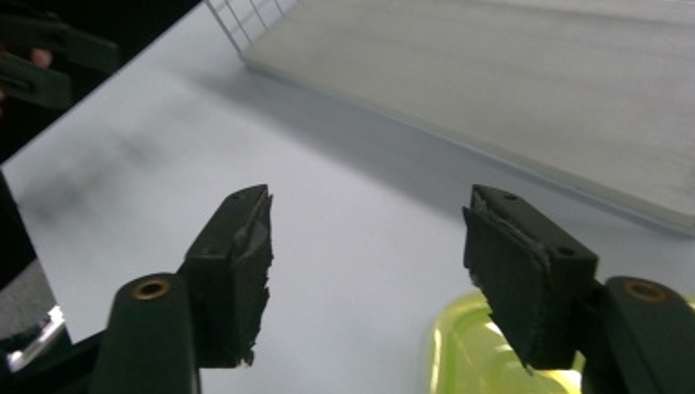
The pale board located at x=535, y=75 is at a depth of 26 centimeters.
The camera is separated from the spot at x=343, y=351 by 22 centimeters.
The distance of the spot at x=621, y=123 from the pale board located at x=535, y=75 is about 6 centimeters.
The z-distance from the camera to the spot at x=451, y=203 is 25 centimeters.
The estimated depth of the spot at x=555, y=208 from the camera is 22 centimeters.
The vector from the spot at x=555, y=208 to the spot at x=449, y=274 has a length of 7 centimeters.
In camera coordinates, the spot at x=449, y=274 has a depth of 22 centimeters.
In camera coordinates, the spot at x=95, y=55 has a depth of 30 centimeters.
